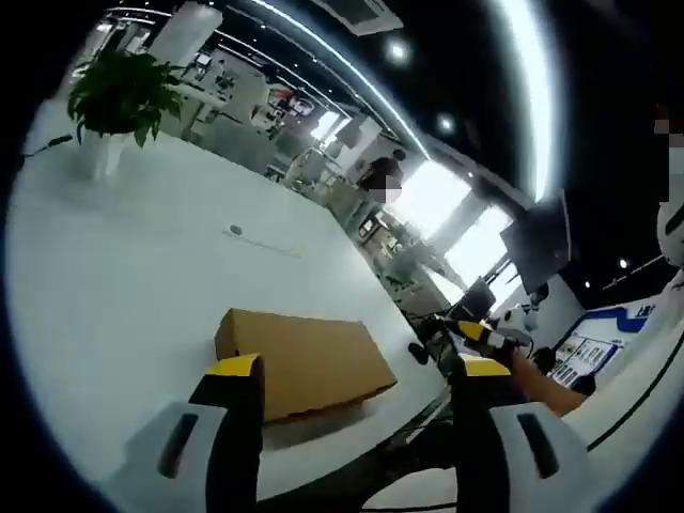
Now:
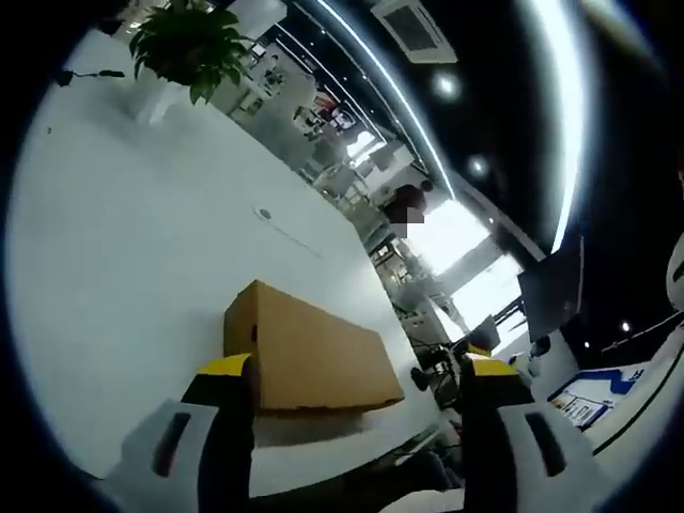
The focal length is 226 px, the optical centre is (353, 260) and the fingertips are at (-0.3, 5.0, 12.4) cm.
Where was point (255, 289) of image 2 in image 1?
[232, 317]
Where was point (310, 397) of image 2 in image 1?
[302, 401]
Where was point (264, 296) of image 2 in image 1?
[240, 322]
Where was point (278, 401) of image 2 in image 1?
[270, 414]
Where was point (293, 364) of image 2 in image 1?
[278, 378]
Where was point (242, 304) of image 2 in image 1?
[225, 330]
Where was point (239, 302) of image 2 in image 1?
[223, 329]
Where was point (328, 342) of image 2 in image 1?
[310, 347]
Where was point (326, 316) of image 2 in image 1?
[304, 322]
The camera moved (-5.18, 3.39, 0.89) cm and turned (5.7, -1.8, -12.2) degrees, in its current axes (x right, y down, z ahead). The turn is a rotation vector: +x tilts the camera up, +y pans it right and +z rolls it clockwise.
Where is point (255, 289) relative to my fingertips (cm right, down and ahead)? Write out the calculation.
Same point in image 1: (232, 317)
Lens distortion: too large to triangulate
Estimated depth ≈ 25.3 cm
Right of the camera ≈ -11.7 cm
Down from the camera ≈ 3.4 cm
Offset = (right, down, depth) - fingertips = (-11.7, 3.4, 25.3) - (-0.3, 5.0, 12.4) = (-11.4, -1.6, 12.9) cm
Between the fingers? no
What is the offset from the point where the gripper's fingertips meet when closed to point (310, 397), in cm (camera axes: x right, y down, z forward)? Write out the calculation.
Same point in image 1: (302, 401)
Lens distortion: too large to triangulate
Estimated depth ≈ 21.2 cm
Right of the camera ≈ -4.7 cm
Down from the camera ≈ 15.0 cm
Offset = (right, down, depth) - fingertips = (-4.7, 15.0, 21.2) - (-0.3, 5.0, 12.4) = (-4.4, 10.0, 8.8) cm
Between the fingers? no
